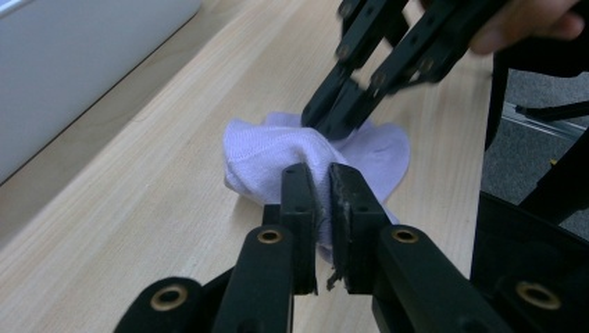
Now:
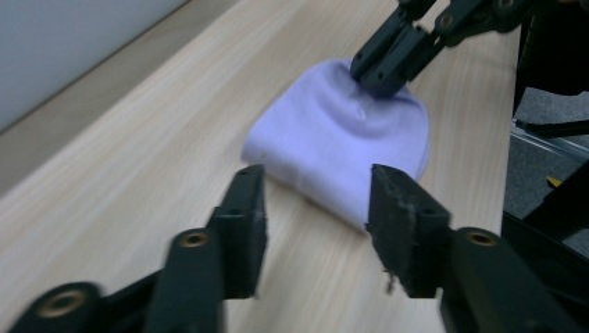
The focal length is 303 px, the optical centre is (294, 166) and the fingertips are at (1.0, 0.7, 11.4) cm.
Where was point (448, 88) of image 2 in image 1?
[424, 100]
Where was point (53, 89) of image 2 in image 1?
[69, 119]
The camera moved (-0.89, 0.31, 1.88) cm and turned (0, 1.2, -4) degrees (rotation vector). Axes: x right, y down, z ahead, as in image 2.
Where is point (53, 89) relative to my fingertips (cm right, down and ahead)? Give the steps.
In image 1: (69, 119)
Lens distortion: small
Without the rotation = (69, 119) rotated by (0, -1.2, 4) degrees = (63, 102)
Shift in y = 102 - 89 = 13 px
Pixels from centre = 102 - 166 = -64 px
Depth = (focal length * move down - pixels from centre * move ahead) / shift = (303 * 0.31 - (-64) * 1.88) / 13 = (93.93 - (-120.32)) / 13 = 214.25 / 13 = 16.5 cm
Right of the camera ≈ -13.3 cm
Down from the camera ≈ -4.3 cm
From the fingertips = (right, down, depth) - fingertips = (-13.3, -4.3, 16.5) - (1.0, 0.7, 11.4) = (-14.3, -5.0, 5.1) cm
Between the fingers? no
